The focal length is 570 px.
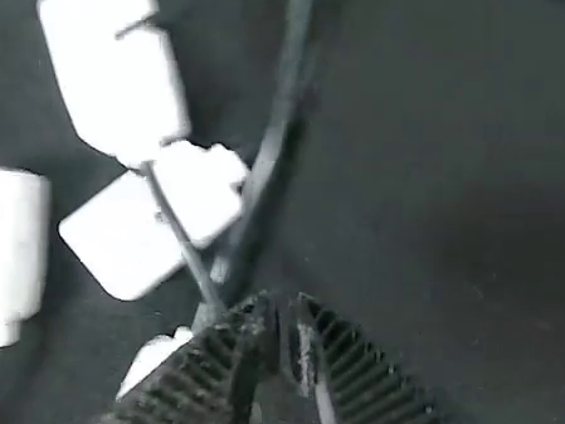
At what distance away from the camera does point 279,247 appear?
0.20 m

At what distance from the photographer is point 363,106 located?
0.20 meters

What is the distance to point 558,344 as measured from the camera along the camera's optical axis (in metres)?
0.20

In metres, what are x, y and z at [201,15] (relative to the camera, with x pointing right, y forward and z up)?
(-0.027, 0.197, 0.066)

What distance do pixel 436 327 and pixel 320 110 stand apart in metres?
0.09

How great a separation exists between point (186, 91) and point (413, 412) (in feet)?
0.46

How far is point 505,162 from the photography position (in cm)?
19.4

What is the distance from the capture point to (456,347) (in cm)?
19.8

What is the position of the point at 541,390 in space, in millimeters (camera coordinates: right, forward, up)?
(92, 197, -63)

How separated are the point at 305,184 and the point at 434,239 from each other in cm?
4.9

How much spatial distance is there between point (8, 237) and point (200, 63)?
8.4 cm

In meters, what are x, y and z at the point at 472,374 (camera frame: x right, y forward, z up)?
(0.067, 0.198, -0.057)

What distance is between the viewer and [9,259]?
189 millimetres

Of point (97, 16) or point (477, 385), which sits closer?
point (97, 16)

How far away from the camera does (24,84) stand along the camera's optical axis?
0.20 meters

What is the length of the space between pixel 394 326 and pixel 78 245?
108mm

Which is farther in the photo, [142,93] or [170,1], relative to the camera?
[170,1]

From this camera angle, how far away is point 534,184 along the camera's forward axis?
19.4cm

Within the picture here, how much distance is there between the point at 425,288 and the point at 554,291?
1.76 inches

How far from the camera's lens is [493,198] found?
195 millimetres
